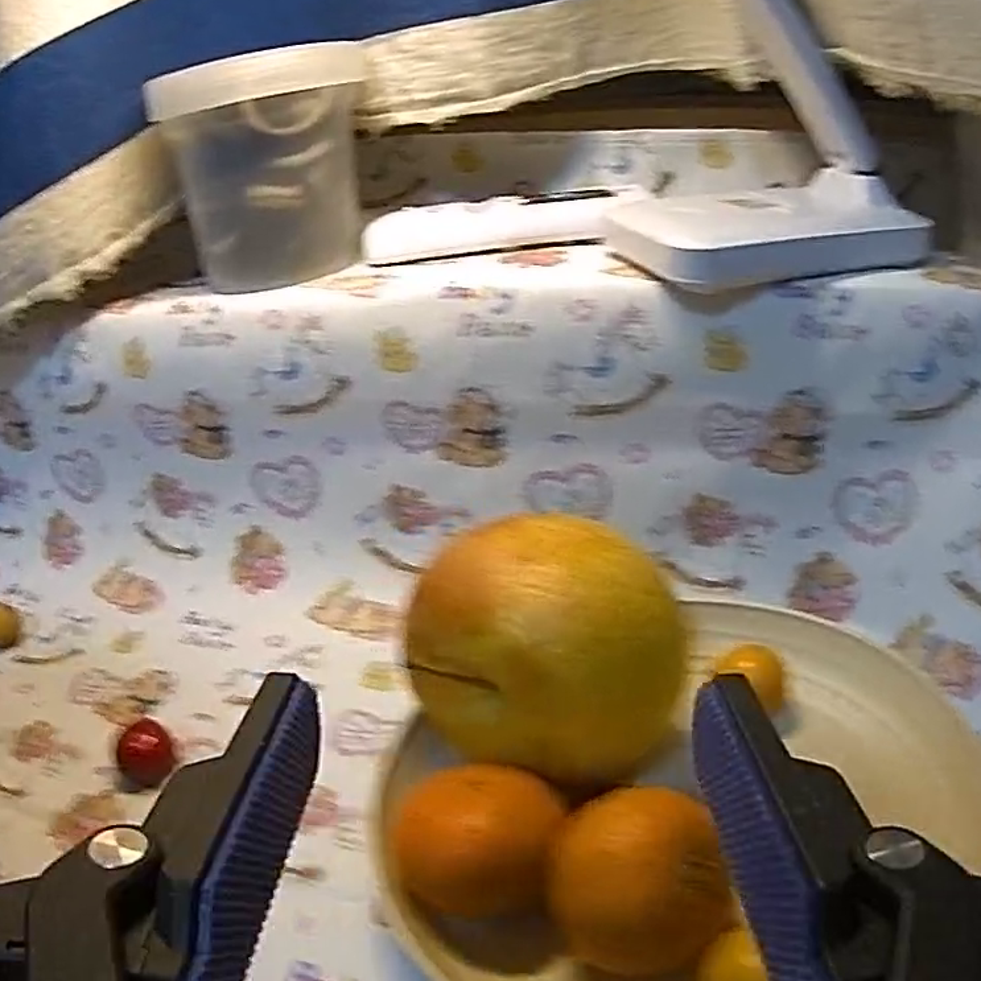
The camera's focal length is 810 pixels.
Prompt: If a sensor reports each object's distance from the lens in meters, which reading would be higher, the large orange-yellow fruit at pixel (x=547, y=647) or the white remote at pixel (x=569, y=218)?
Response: the white remote

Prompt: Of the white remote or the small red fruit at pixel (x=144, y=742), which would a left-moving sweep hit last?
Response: the small red fruit

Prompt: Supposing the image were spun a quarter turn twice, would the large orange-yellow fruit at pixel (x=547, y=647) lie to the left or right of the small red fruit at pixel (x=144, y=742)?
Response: left

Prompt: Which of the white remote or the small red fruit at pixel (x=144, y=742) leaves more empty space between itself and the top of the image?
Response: the small red fruit

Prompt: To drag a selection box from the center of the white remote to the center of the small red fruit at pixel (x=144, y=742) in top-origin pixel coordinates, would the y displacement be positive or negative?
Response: positive

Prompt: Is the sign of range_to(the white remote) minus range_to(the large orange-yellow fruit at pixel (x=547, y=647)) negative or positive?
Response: positive

